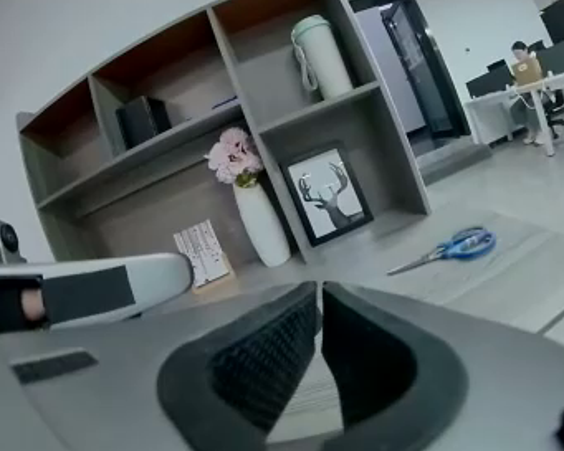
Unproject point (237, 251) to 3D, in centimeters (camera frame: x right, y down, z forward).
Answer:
(-11.1, 6.7, 63.8)

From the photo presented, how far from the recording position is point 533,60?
1198 mm

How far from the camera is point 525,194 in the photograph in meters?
1.381

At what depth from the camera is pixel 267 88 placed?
1.698 feet

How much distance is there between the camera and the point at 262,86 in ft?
1.697

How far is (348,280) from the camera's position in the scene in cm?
37.4

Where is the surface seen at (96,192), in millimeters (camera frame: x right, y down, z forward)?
(-516, -66, 626)

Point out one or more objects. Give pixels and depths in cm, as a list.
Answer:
- scissors (447, 248): 30.4 cm

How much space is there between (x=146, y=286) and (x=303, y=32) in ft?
1.689

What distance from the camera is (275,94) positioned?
1.706ft

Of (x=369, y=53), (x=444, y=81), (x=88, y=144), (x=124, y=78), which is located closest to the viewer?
(x=369, y=53)

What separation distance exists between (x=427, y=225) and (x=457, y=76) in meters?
3.468

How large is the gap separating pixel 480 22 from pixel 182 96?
4.148 metres

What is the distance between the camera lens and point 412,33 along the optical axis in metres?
2.486

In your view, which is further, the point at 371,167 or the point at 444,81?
the point at 444,81

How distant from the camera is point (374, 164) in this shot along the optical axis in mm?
540

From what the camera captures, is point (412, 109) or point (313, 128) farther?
point (412, 109)

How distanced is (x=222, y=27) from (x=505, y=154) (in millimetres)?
3360
